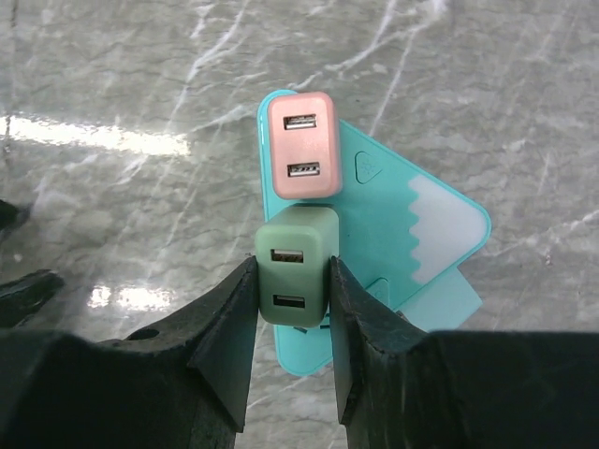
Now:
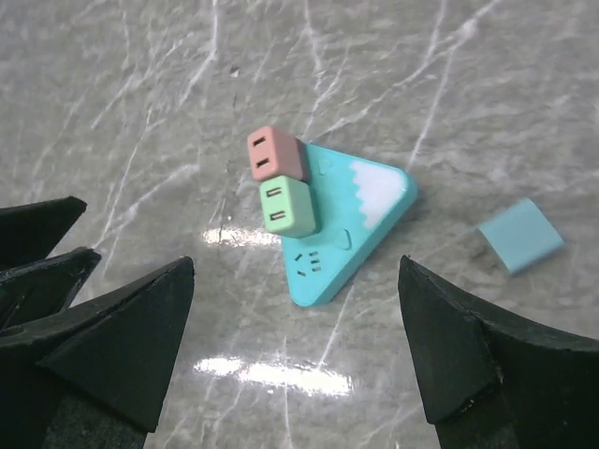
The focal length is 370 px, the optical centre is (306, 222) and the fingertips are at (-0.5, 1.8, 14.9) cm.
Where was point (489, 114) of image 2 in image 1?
[442, 146]
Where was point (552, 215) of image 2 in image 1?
[482, 284]
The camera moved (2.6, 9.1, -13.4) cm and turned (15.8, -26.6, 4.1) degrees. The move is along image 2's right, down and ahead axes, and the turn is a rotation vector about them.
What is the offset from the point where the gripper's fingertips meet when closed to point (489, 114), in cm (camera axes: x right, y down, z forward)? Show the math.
In image 1: (442, 146)
Lens distortion: small
Without the rotation = (442, 146) rotated by (-15.8, 26.6, -4.1) degrees = (687, 222)
Disparity in x = 687 - 489 = 198 px
Pixels from centre = 687 - 306 = 381 px
Depth = (focal length * move right - pixels from centre * move ahead) / disparity = (370 * 2.6 - 381 * (-13.4)) / 198 = (962 - (-5105.4)) / 198 = 6067.4 / 198 = 30.6 cm
Right of the camera: about 15.3 cm
Down from the camera: about -9.1 cm
Offset = (right, down, depth) - fingertips = (15.3, -9.1, 30.6) - (-0.5, 1.8, 14.9) = (15.8, -10.9, 15.7) cm
Between the fingers? no
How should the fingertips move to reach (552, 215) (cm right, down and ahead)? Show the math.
In image 1: (482, 284)
Lens distortion: small
Without the rotation = (482, 284) rotated by (-15.8, 26.6, -4.1) degrees = (842, 433)
Disparity in x = 842 - 552 = 290 px
Pixels from centre = 842 - 306 = 536 px
Depth = (focal length * move right - pixels from centre * move ahead) / disparity = (370 * 2.6 - 536 * (-13.4)) / 290 = (962 - (-7182.4)) / 290 = 8144.4 / 290 = 28.1 cm
Right of the camera: about 19.0 cm
Down from the camera: about -0.5 cm
Offset = (right, down, depth) - fingertips = (19.0, -0.5, 28.1) - (-0.5, 1.8, 14.9) = (19.5, -2.3, 13.2) cm
Between the fingers? no
